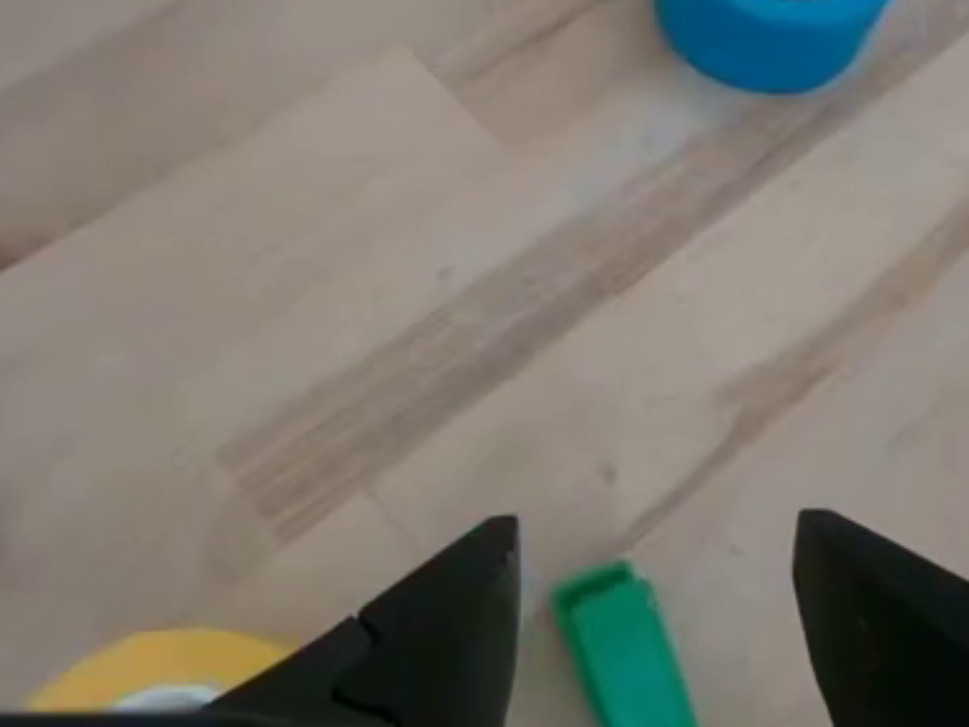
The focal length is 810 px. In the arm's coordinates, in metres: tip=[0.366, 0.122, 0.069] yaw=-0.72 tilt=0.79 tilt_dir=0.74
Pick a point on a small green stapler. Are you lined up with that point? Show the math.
Small green stapler: pixel (625, 672)
Spot straight below the gripper: (599, 608)
Gap right in the image ≈ 0.005 m
Gap up in the image ≈ -0.012 m
Image right, in the arm's axes = (cos(yaw), sin(yaw)) = (cos(-0.72), sin(-0.72)) = (0.752, -0.659)
Image up, in the arm's axes = (-sin(yaw), cos(yaw)) = (0.659, 0.752)
Move = gap right × image right + gap up × image up = 0.005 × (0.752, -0.659) + (-0.012) × (0.659, 0.752) = (-0.004, -0.012) m
New position = tip + move = (0.366, 0.122) + (-0.004, -0.012) = (0.362, 0.110) m
Distance to move = √((-0.004)² + (-0.012)²) = 0.013 m
Lined up (within 0.02 m)? 0.013 < 0.02, so yes
